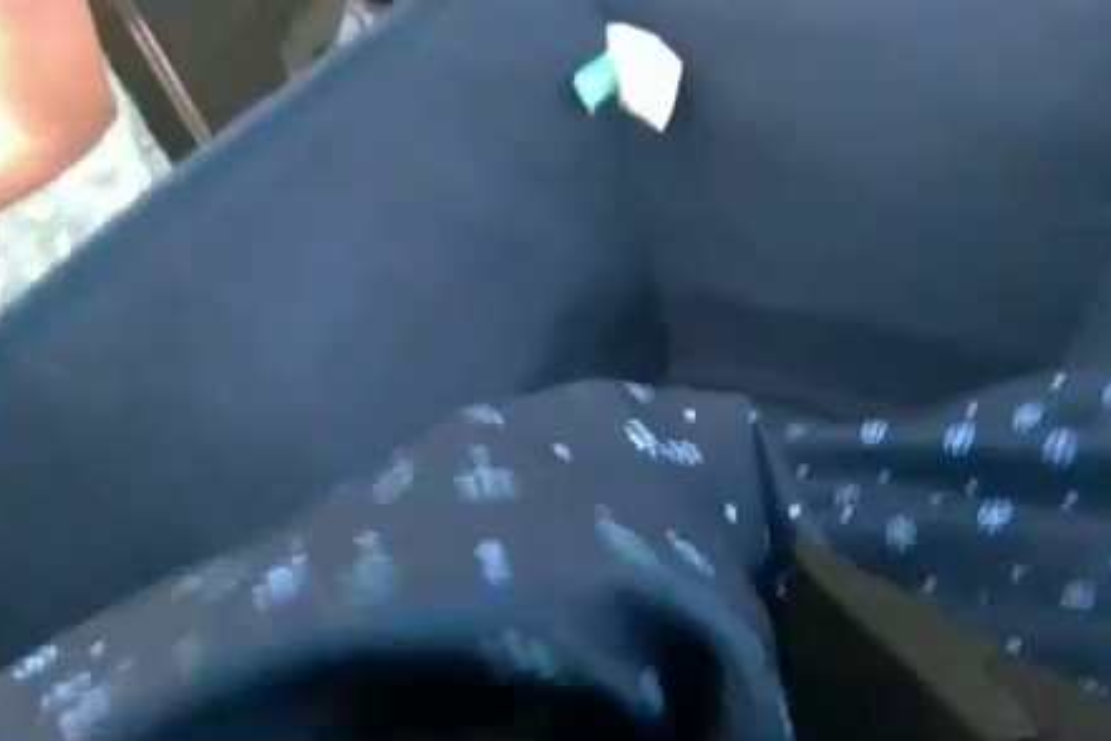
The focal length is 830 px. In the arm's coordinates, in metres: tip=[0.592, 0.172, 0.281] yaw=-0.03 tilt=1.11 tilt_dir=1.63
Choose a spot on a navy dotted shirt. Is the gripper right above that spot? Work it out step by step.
Navy dotted shirt: at (661, 593)
Where the gripper would land: (712, 592)
Offset right in the image ≈ -0.003 m
Offset up in the image ≈ -0.017 m
Image right, in the arm's axes = (cos(yaw), sin(yaw)) = (cos(-0.03), sin(-0.03)) = (1.000, -0.030)
Image up, in the arm's axes = (-sin(yaw), cos(yaw)) = (0.030, 1.000)
Move = offset right × image right + offset up × image up = -0.003 × (1.000, -0.030) + (-0.017) × (0.030, 1.000) = (-0.004, -0.017) m
Target = tip + move = (0.592, 0.172) + (-0.004, -0.017) = (0.588, 0.155) m
Length of the move = √((-0.004)² + (-0.017)²) = 0.017 m
Lined up (within 0.02 m)? 0.017 < 0.02, so yes
